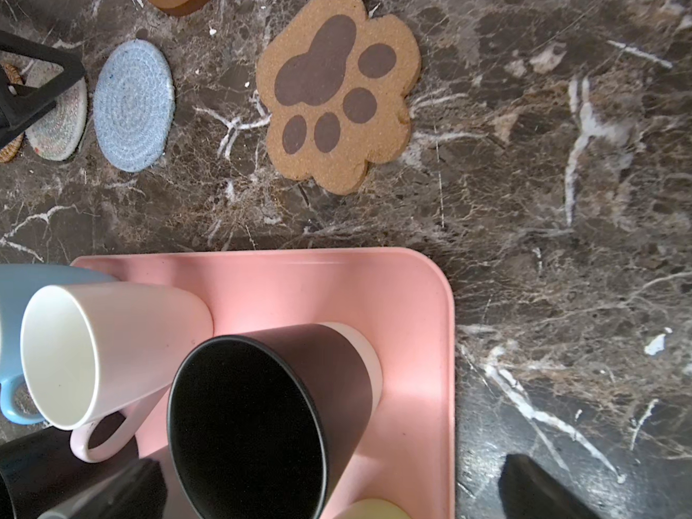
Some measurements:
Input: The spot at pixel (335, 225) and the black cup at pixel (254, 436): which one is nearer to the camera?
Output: the black cup at pixel (254, 436)
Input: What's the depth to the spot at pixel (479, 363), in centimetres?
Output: approximately 21.0 cm
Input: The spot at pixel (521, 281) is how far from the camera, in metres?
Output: approximately 0.201 m
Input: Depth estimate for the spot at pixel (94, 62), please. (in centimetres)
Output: approximately 34.8 cm
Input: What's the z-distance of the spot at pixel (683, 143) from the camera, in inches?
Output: approximately 6.9 in
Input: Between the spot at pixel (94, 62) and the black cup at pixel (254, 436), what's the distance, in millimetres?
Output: approximately 370 mm
